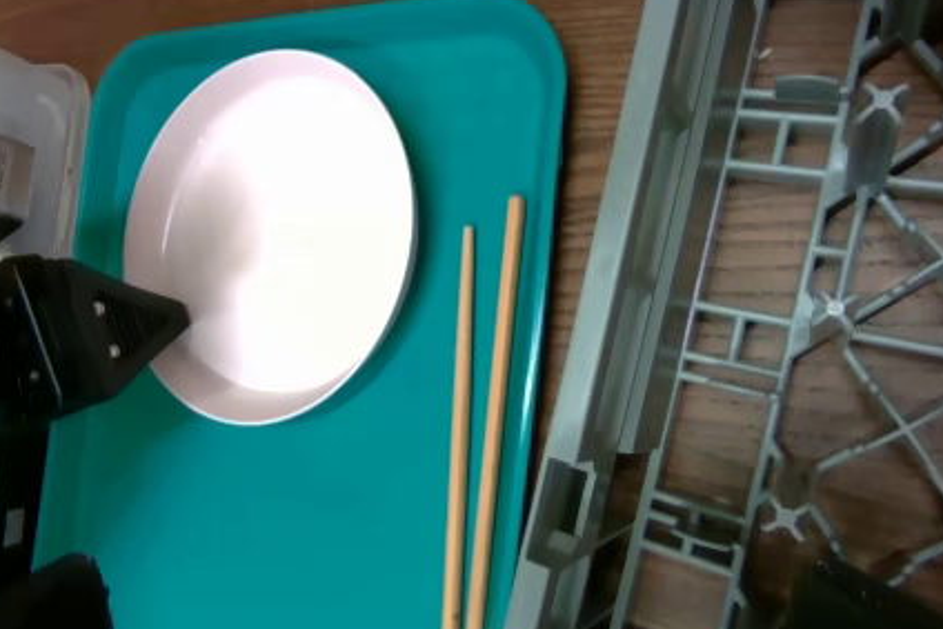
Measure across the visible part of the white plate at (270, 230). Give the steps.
True size ≈ 18.1 cm
Edge pixels: (270, 52), (270, 421)
Size in pixels = 421 − 52 = 369 px
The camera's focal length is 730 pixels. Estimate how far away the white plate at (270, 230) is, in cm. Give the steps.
Depth = focal length × true size ÷ size in pixels = 730 × 18.1 ÷ 369 = 35.8 cm
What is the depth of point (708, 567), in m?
0.26
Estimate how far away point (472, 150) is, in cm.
32.3
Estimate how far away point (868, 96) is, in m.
0.24
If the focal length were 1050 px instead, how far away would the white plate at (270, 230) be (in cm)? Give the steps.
Depth = focal length × true size ÷ size in pixels = 1050 × 18.1 ÷ 369 = 51.5 cm
